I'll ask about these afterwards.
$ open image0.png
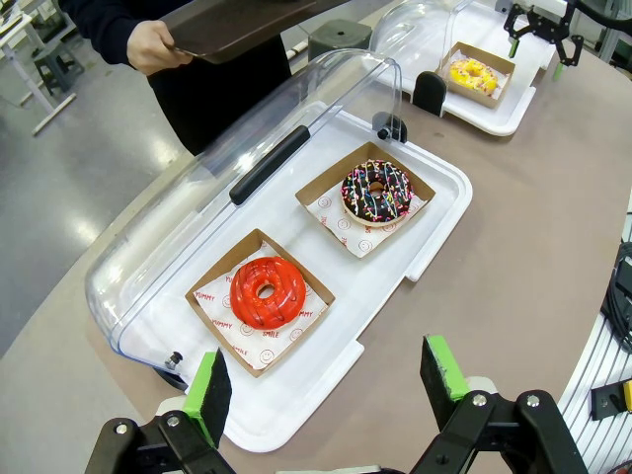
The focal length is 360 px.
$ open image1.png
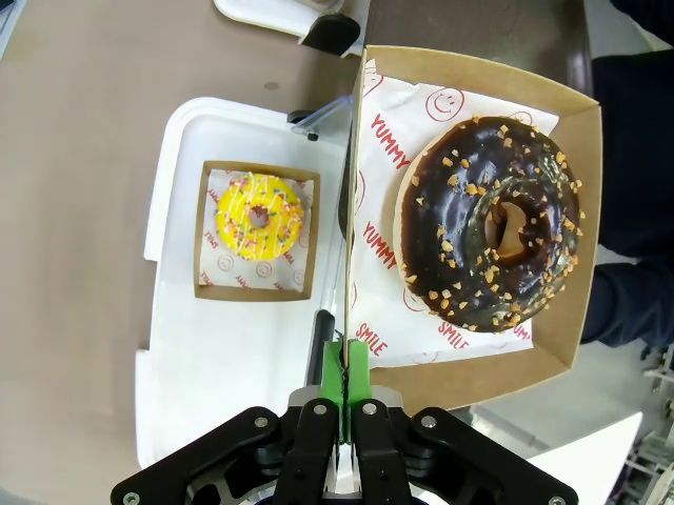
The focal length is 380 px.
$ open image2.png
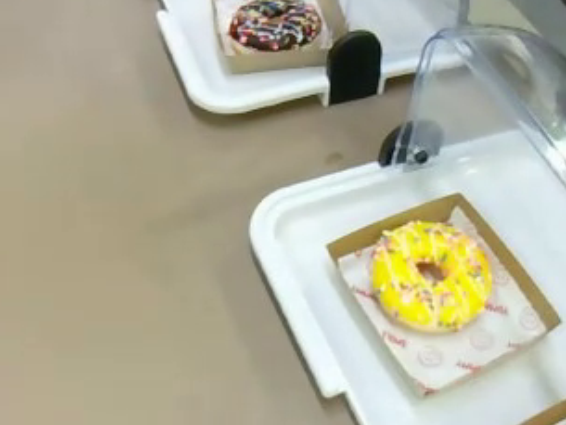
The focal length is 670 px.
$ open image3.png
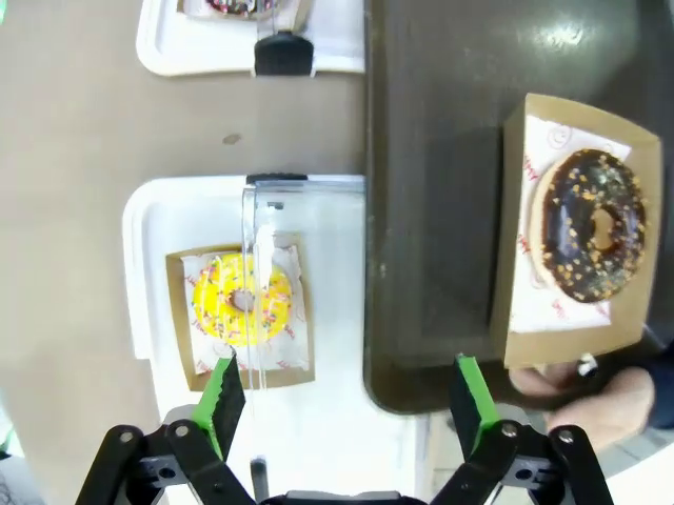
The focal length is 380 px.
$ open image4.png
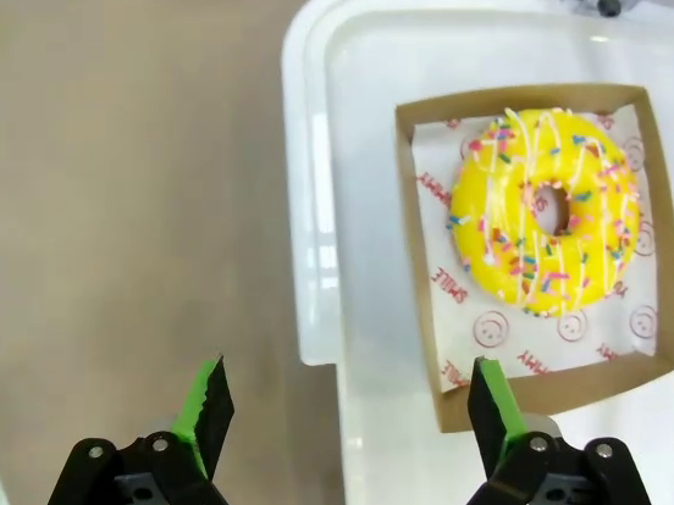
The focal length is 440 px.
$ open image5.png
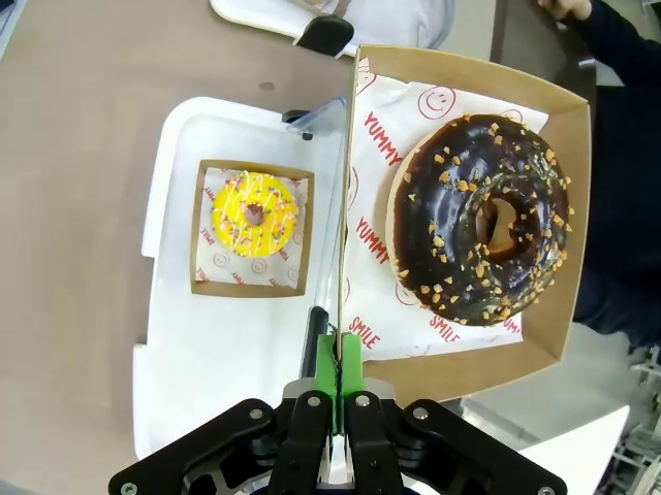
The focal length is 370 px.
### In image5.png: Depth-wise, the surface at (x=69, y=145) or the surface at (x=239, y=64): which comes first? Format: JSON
{"result": "surface at (x=69, y=145)"}

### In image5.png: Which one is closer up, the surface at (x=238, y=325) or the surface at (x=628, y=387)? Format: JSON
{"result": "surface at (x=238, y=325)"}

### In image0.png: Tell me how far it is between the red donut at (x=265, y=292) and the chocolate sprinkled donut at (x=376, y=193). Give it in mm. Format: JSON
{"result_mm": 189}

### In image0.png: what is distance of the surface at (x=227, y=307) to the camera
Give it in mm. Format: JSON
{"result_mm": 432}

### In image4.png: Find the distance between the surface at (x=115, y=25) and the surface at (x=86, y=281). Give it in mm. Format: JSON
{"result_mm": 154}

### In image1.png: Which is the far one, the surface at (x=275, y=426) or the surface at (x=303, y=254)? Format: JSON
{"result": "surface at (x=303, y=254)"}

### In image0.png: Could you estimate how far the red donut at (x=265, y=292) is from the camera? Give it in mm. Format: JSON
{"result_mm": 425}

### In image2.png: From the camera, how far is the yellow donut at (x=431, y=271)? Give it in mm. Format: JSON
{"result_mm": 505}

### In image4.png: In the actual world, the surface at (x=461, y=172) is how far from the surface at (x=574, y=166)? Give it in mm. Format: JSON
{"result_mm": 51}

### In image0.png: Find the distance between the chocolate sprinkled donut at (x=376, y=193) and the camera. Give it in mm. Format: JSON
{"result_mm": 453}

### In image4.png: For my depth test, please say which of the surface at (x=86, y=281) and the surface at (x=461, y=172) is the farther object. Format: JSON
{"result": "surface at (x=86, y=281)"}

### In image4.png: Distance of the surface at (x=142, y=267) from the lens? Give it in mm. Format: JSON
{"result_mm": 221}

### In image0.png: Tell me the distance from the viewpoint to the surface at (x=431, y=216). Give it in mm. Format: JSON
{"result_mm": 462}

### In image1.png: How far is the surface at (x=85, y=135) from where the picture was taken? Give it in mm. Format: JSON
{"result_mm": 338}

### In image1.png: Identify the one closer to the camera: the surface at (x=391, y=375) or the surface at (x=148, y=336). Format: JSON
{"result": "surface at (x=391, y=375)"}

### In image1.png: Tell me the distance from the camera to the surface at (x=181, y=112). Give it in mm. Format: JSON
{"result_mm": 354}

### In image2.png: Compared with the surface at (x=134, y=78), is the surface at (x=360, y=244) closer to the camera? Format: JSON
{"result": true}

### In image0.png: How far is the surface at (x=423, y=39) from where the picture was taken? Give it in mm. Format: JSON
{"result_mm": 651}

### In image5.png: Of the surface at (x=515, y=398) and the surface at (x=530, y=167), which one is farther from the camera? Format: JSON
{"result": "surface at (x=515, y=398)"}

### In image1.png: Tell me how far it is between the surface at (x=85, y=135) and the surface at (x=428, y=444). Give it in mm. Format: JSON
{"result_mm": 431}

